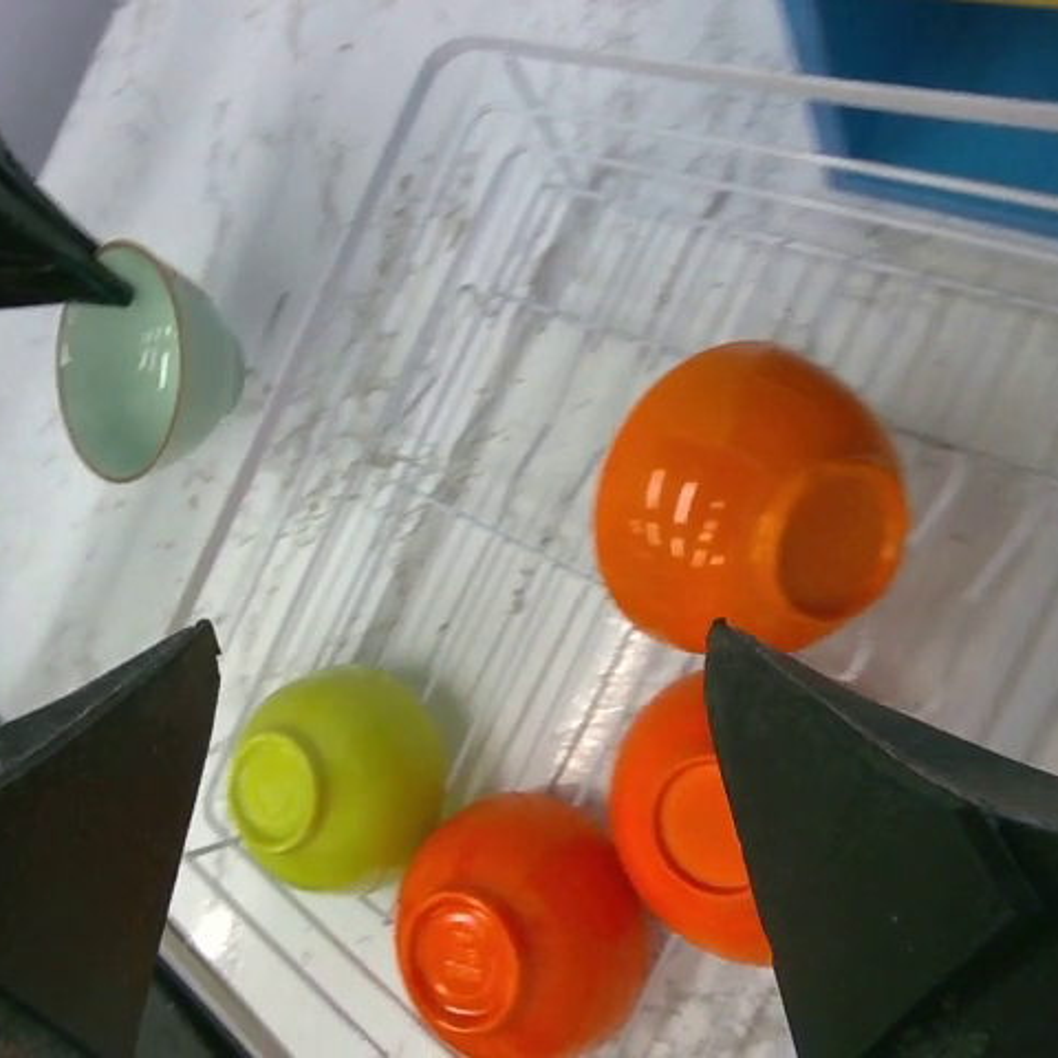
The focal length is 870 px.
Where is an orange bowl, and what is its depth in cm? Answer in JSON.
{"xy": [521, 915], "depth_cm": 32.1}
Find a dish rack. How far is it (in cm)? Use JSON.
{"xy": [578, 219], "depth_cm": 45.3}
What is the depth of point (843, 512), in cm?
26.6
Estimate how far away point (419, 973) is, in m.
0.336
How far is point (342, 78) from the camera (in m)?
0.565
